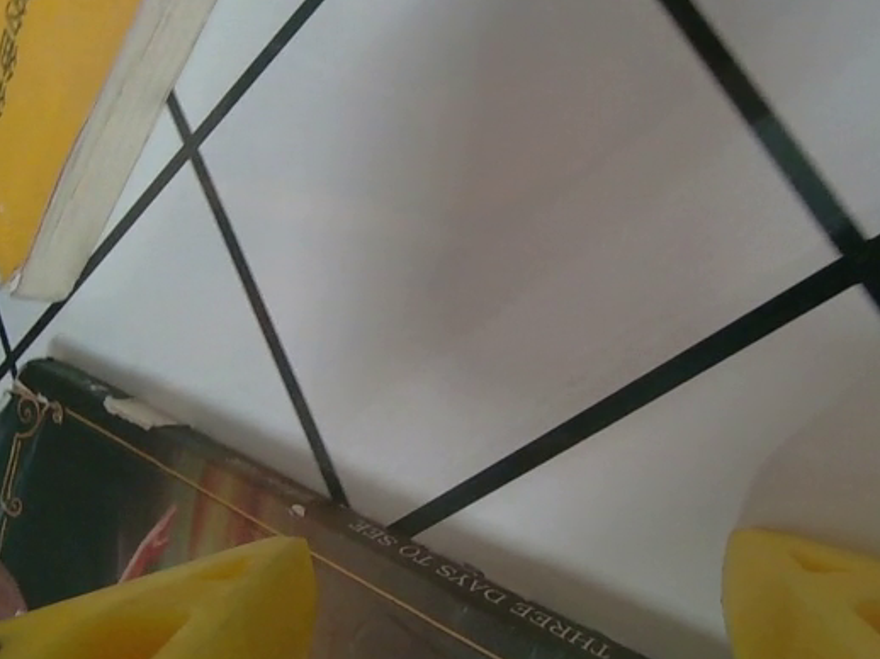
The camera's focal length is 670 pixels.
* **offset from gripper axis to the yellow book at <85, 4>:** left by 10 centimeters; up by 7 centimeters
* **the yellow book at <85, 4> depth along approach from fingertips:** 10 centimeters
